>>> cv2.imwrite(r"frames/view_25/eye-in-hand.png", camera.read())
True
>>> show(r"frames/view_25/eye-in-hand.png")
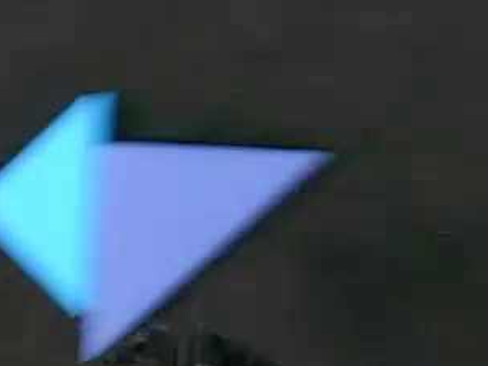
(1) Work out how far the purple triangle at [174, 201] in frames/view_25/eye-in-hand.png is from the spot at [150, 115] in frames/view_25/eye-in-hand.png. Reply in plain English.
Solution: 2.0 cm or so.
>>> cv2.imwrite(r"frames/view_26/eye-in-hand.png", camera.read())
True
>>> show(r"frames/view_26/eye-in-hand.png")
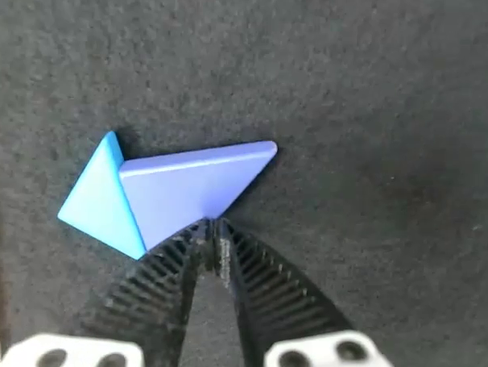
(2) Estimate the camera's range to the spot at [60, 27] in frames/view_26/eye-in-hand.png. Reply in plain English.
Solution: It's 10.1 cm away.
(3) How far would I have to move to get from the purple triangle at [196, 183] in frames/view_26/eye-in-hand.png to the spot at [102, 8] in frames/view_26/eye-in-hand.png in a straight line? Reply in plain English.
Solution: Around 5.4 cm, point to point.
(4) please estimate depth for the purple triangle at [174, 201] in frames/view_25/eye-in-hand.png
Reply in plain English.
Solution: About 15.7 cm.
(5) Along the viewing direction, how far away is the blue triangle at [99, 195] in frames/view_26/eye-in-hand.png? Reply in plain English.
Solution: The blue triangle at [99, 195] in frames/view_26/eye-in-hand.png sits about 11.7 cm away.
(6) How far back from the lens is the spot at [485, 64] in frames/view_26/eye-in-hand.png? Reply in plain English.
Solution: It's roughly 9.7 cm from the lens.
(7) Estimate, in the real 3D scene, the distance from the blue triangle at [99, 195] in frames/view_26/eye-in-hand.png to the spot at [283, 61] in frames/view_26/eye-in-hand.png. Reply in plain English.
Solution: Best guess: 7.0 cm.
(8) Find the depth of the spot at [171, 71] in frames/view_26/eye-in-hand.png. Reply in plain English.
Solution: The depth is 10.4 cm.
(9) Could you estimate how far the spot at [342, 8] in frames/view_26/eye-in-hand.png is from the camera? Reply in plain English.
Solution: Maybe 9.4 cm.
